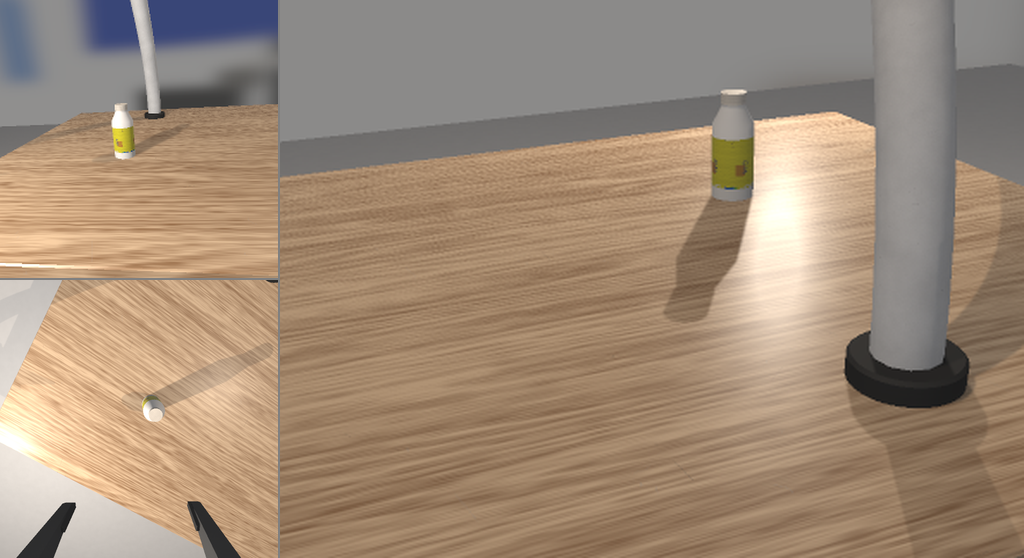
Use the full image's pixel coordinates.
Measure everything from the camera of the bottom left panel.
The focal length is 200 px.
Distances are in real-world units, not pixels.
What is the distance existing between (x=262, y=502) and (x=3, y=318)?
1739 millimetres

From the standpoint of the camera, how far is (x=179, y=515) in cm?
65.5

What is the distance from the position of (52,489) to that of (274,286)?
1830mm

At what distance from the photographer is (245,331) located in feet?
1.68

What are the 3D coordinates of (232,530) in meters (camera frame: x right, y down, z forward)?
(0.317, 0.377, 0.675)

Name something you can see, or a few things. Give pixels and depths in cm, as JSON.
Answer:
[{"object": "bottle", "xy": [153, 408], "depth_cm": 43.4}]

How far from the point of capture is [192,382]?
1.779ft

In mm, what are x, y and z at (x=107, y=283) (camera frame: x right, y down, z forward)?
(-74, -322, 477)

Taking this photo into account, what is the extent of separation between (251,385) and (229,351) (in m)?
0.11

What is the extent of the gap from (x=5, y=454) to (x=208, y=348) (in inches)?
66.64

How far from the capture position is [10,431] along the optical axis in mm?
570

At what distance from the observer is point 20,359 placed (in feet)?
4.60

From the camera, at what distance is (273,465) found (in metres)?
0.61

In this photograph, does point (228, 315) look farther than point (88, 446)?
No

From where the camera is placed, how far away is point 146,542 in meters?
1.84

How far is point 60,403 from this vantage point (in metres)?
0.55
